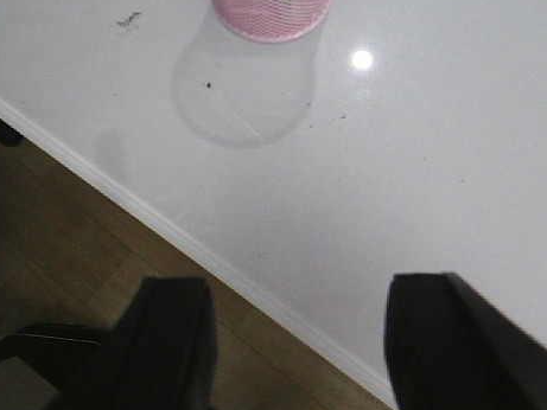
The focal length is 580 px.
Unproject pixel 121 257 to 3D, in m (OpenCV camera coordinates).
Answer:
(-0.293, 0.101, 1.149)

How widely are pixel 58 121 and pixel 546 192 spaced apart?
300mm

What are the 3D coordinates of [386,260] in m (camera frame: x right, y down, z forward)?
(0.064, 0.031, 0.336)

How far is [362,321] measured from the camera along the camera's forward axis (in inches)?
12.83

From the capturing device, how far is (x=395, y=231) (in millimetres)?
341

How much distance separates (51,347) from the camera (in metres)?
0.99

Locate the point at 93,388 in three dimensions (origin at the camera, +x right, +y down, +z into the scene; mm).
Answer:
(-25, 25, 83)

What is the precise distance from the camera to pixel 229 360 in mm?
1080

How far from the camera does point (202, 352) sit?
99 mm

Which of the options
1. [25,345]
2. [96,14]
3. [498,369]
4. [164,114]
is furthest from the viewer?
[25,345]

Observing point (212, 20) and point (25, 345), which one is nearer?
point (212, 20)

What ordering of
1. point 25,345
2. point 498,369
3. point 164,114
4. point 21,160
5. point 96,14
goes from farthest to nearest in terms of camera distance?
point 21,160 → point 25,345 → point 96,14 → point 164,114 → point 498,369

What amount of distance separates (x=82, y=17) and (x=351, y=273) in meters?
0.25

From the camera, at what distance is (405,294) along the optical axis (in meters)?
0.10

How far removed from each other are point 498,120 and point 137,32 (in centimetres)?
24.2

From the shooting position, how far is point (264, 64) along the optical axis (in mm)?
377

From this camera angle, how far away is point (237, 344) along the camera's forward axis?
1.09m

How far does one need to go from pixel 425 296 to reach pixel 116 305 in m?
1.08

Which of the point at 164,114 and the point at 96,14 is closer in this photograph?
the point at 164,114

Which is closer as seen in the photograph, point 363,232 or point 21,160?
point 363,232

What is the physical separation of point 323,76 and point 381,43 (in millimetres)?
46

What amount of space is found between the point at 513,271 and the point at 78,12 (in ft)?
1.05

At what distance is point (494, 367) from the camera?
0.276 ft
